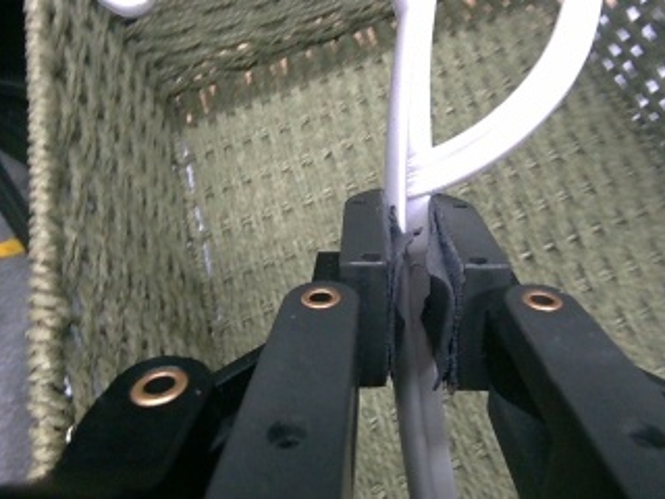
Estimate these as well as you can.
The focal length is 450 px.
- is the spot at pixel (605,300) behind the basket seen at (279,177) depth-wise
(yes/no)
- no
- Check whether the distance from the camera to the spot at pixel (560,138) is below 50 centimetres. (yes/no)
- yes
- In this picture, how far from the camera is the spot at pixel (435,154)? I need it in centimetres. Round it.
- 10 centimetres
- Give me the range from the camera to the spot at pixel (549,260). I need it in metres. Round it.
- 0.21 metres
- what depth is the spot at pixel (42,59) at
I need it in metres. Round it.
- 0.17 metres
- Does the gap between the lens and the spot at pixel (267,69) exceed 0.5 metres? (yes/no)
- no
